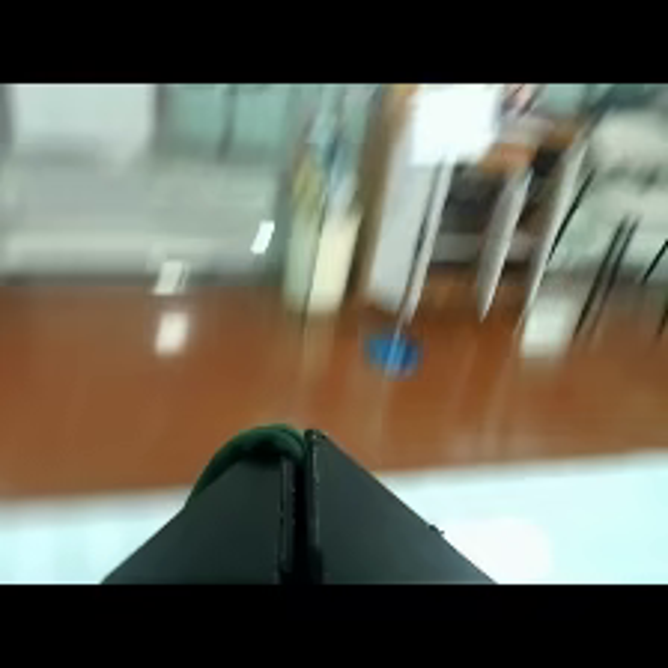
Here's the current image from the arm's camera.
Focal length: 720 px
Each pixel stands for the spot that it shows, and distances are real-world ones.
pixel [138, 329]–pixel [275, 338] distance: 26.0 centimetres
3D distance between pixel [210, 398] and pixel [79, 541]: 36.6 centimetres
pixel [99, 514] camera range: 91.7 centimetres
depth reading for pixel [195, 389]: 119.9 centimetres
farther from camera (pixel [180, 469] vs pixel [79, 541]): pixel [180, 469]
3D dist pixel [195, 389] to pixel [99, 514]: 32.6 centimetres
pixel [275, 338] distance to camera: 139.5 centimetres
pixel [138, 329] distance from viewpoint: 134.1 centimetres
